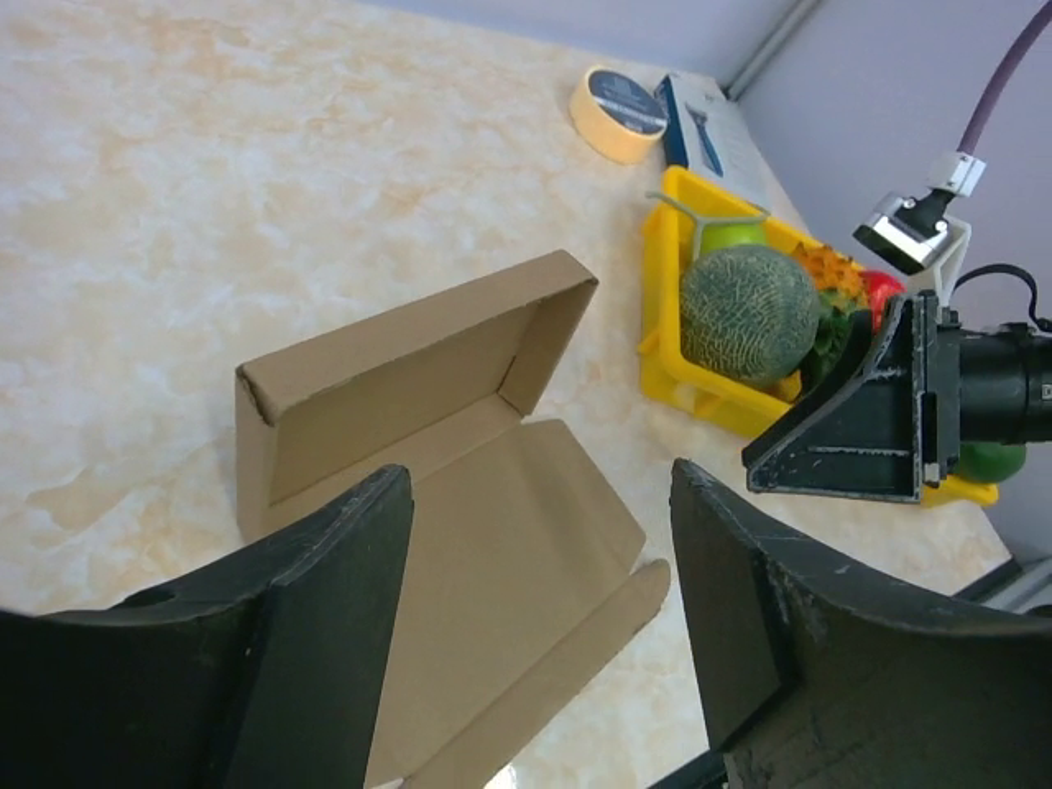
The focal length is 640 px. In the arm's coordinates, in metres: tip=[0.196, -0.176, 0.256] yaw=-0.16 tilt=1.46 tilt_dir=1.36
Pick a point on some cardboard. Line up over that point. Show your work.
Cardboard: at (523, 595)
Spot straight below the gripper: (338, 660)
Offset right in the picture ≈ 0.107 m
Offset up in the picture ≈ 0.049 m
Picture right, in the arm's axes = (cos(yaw), sin(yaw)) = (cos(-0.16), sin(-0.16)) = (0.987, -0.159)
Picture up, in the arm's axes = (-sin(yaw), cos(yaw)) = (0.159, 0.987)
Move = offset right × picture right + offset up × picture up = 0.107 × (0.987, -0.159) + 0.049 × (0.159, 0.987) = (0.113, 0.031) m
Goal = tip + move = (0.196, -0.176) + (0.113, 0.031) = (0.309, -0.145) m
Length of the move = √(0.113² + 0.031²) = 0.117 m
Lined up to begin with (within 0.02 m)? 0.117 ≥ 0.02, so no
